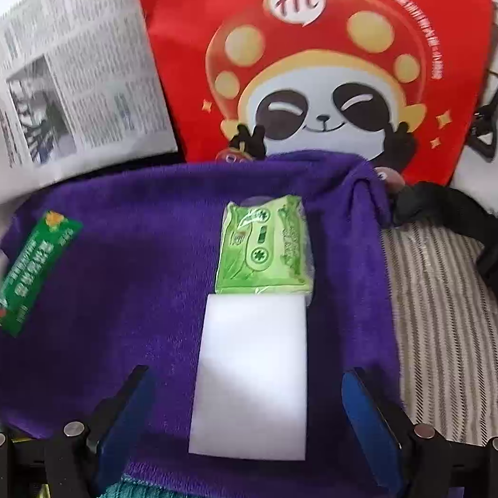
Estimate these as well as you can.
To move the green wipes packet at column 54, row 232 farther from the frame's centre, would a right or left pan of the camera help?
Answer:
Right
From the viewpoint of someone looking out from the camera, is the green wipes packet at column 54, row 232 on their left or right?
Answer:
Left
